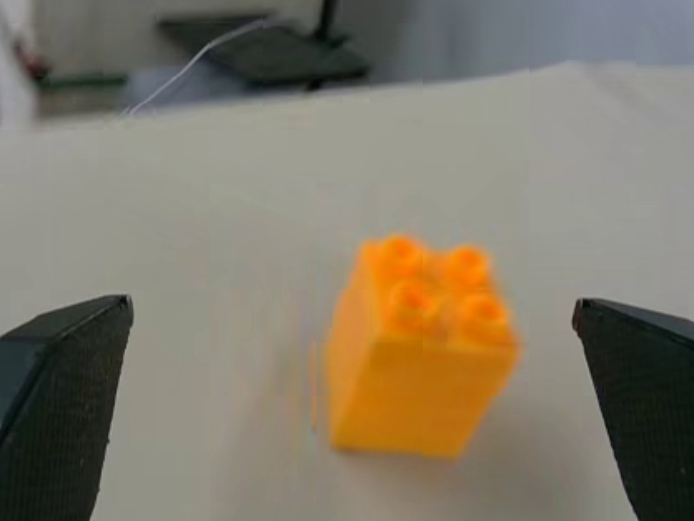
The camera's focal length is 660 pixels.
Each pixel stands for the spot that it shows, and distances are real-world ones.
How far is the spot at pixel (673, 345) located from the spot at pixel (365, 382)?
83 mm.
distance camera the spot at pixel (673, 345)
80 mm.
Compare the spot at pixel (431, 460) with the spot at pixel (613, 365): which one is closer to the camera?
The spot at pixel (613, 365).
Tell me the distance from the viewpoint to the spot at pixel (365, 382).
153 mm.
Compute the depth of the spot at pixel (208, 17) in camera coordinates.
825 mm.
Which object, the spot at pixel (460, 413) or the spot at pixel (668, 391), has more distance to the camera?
The spot at pixel (460, 413).
